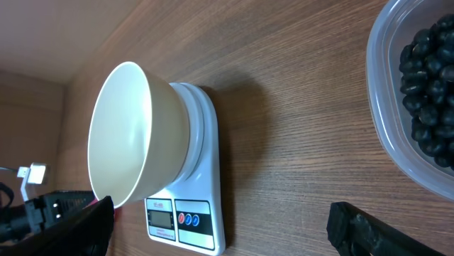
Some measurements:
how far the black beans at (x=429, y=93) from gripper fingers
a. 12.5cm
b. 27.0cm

a.

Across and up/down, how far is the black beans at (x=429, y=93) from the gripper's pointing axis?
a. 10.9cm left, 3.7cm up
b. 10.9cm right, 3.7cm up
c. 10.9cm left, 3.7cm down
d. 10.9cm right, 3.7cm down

b.

